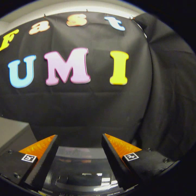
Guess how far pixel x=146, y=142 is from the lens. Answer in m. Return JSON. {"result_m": 0.747}
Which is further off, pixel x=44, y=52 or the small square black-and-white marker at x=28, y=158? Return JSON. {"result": "pixel x=44, y=52"}
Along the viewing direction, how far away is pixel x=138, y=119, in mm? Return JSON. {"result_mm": 913}
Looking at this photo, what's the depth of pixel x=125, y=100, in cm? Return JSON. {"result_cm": 81.8}
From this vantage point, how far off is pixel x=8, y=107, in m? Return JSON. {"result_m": 0.570}
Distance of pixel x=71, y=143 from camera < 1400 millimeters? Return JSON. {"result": true}
